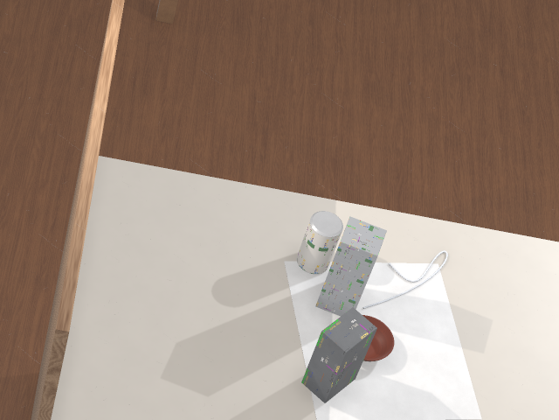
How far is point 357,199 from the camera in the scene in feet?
14.816

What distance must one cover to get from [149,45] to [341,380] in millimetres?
1931

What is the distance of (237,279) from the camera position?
3208 mm

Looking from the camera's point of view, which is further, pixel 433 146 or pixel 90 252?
pixel 433 146

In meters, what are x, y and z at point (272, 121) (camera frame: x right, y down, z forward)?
(-0.021, -0.249, 4.645)

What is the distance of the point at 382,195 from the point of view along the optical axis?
4548 millimetres

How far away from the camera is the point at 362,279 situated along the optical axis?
10.218 feet

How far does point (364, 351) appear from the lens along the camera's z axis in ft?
9.943

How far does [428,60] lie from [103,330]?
216.5 cm

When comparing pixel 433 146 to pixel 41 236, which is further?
pixel 433 146

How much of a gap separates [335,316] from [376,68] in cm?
180.8

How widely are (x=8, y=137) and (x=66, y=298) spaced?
6.595 ft

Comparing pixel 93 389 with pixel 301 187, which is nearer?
pixel 93 389

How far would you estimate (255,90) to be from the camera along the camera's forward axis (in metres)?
4.713

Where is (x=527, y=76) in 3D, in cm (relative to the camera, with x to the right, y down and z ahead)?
(75.3, -40.4, 502.0)

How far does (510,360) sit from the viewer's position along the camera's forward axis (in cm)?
322.7

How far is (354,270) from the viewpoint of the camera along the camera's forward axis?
3.105 meters

